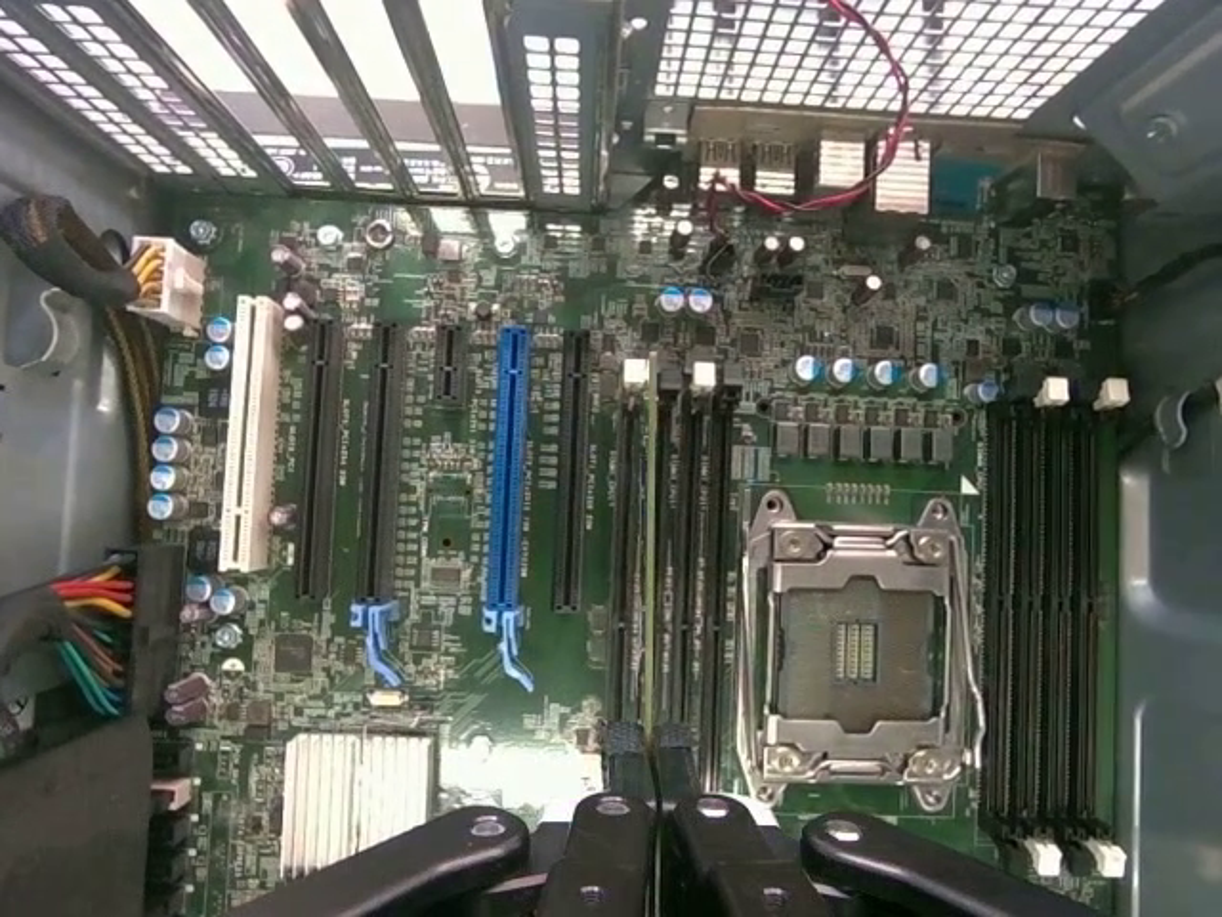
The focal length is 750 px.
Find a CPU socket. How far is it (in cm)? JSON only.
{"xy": [854, 667], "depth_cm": 24.5}
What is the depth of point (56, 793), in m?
0.177
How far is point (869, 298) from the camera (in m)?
0.251
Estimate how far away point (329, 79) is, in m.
0.179
